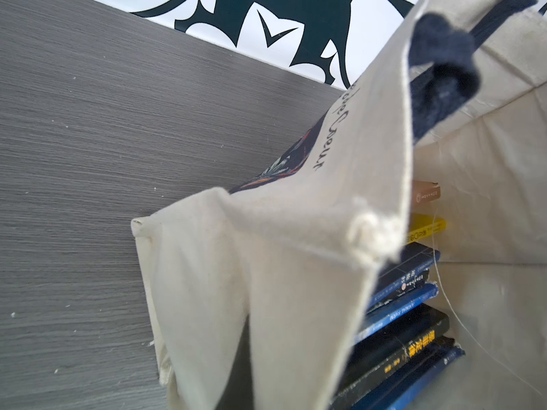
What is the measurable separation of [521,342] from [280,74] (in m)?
0.480

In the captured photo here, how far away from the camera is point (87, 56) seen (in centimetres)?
29.6

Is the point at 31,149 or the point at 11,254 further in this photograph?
the point at 31,149

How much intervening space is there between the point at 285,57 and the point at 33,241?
0.502 meters

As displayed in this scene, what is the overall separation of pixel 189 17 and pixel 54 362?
1.624 feet

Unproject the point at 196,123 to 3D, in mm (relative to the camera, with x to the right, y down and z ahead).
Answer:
(-117, -115, 333)

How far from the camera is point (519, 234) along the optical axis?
19.7cm

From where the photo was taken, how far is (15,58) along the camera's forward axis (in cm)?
25.4

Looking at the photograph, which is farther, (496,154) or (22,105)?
(22,105)

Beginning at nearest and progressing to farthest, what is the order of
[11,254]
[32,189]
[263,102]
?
1. [11,254]
2. [32,189]
3. [263,102]

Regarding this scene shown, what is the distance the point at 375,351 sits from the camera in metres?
0.176

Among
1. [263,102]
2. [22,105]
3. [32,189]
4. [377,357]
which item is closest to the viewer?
[377,357]

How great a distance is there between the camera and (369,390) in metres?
0.161

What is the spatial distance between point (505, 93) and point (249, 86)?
1.121 ft

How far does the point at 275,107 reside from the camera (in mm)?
423

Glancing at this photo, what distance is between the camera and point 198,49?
39.5 centimetres

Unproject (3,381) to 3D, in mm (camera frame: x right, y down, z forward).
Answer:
(-211, 129, 169)

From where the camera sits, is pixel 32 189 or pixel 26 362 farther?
pixel 32 189

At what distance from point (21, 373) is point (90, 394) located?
5.5 cm

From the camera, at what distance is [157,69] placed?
0.340 metres

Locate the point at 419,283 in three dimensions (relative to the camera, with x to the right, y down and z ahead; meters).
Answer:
(0.120, 0.061, 0.201)

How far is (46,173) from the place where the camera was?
8.92 inches

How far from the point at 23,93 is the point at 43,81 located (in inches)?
1.06
